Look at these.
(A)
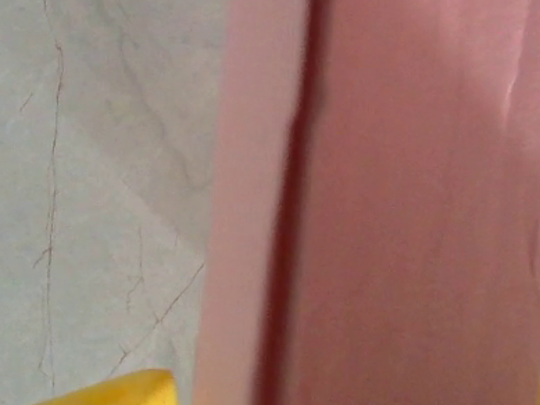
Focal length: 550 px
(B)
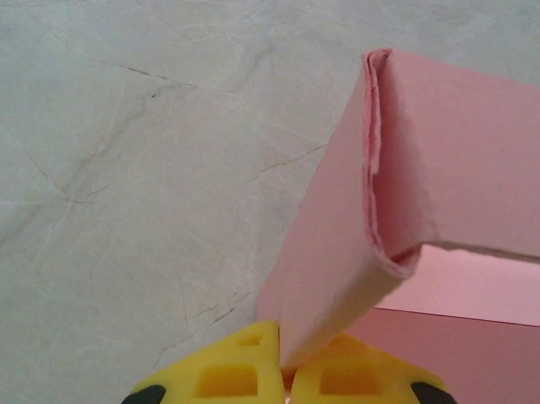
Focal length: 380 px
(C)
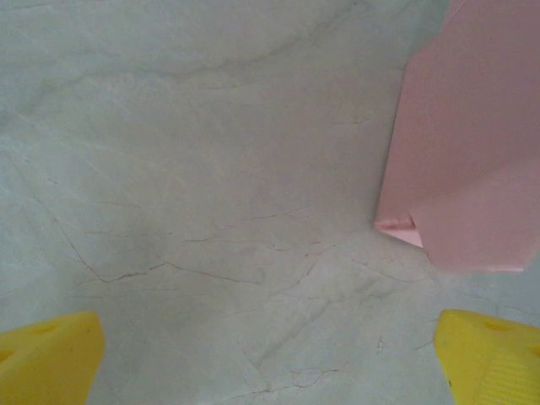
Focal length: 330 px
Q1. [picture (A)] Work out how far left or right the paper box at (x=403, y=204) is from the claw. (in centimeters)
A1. 0.8 to the right

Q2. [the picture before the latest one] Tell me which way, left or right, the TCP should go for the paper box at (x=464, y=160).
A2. right

